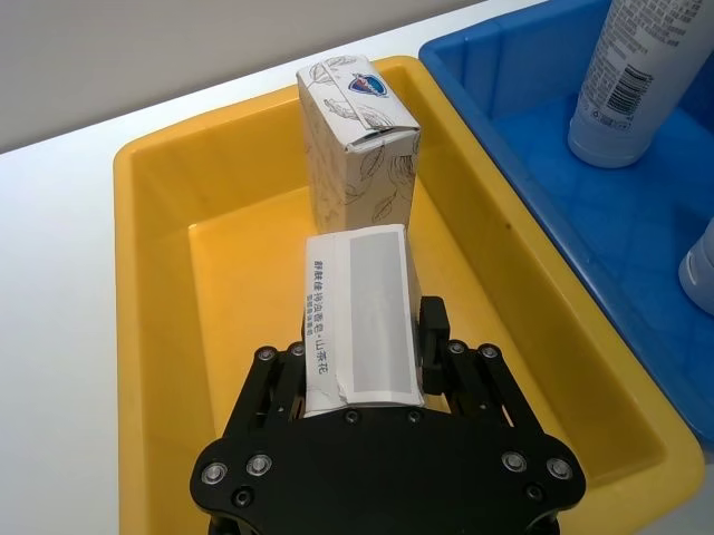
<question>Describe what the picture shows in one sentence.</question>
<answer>A black gripper holds a small pale carton above a yellow bin with another carton in it, next to a blue bin containing white bottles.</answer>
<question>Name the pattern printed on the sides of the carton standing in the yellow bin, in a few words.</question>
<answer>Line drawings of leaves</answer>
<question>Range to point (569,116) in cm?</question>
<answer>29.8</answer>
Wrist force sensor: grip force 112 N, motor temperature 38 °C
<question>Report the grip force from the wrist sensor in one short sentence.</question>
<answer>The grip force is 112 N.</answer>
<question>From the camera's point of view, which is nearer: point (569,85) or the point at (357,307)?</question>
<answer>point at (357,307)</answer>
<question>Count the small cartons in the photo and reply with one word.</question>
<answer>Two</answer>
